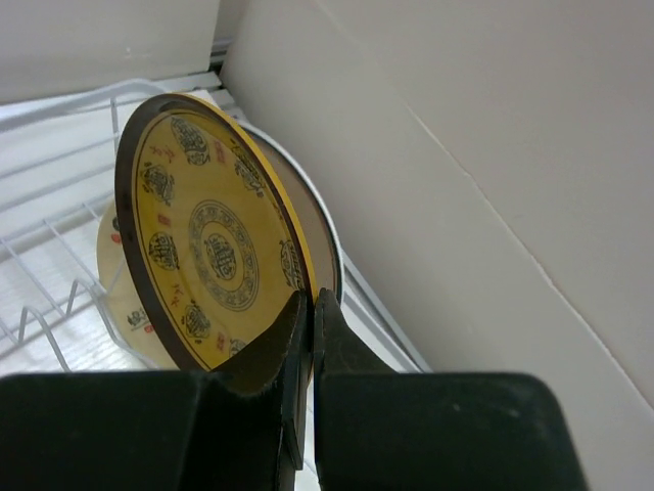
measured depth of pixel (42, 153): 36 centimetres
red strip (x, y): Not in the image
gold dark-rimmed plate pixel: (209, 251)
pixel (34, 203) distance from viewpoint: 33 centimetres
